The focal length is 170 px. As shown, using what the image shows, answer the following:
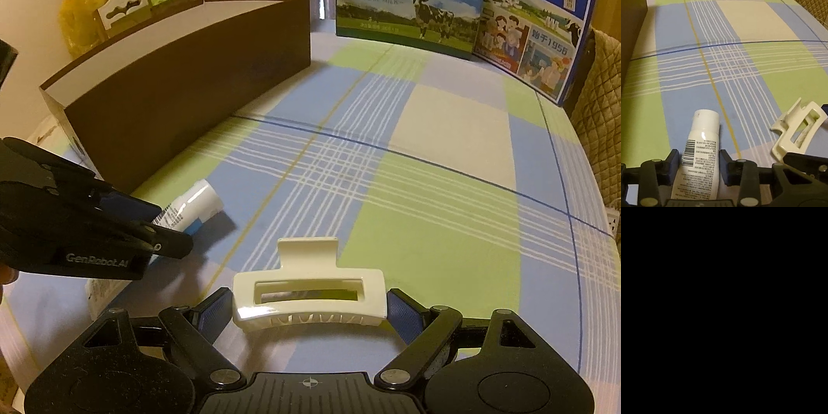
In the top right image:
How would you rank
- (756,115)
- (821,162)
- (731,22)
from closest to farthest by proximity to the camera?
(821,162)
(756,115)
(731,22)

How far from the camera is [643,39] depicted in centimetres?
25.2

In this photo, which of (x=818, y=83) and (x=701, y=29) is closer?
(x=818, y=83)

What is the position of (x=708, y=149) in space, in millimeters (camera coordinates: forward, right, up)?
(137, -13, -37)

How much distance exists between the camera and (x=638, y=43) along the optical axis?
0.245 m

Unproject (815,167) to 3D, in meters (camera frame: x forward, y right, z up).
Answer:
(0.116, 0.075, -0.049)

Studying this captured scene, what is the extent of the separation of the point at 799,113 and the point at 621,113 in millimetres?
205

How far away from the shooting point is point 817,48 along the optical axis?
0.317 m

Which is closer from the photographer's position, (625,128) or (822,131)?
(625,128)

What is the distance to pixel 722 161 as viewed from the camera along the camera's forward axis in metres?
0.124

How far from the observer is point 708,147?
0.138 meters

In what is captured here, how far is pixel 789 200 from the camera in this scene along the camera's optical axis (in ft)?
0.191

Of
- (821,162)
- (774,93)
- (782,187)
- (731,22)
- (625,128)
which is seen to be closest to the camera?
(782,187)

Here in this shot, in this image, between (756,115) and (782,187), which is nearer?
(782,187)

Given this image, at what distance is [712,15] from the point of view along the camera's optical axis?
315mm

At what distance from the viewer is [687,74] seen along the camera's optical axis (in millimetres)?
224

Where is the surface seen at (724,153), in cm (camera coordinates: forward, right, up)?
(13.4, 0.0, -4.0)

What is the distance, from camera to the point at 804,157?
5.00 inches

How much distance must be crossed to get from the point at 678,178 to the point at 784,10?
1.477 feet

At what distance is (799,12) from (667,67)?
0.404 meters

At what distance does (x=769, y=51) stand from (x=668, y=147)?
0.219 m

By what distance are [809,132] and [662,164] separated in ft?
0.472
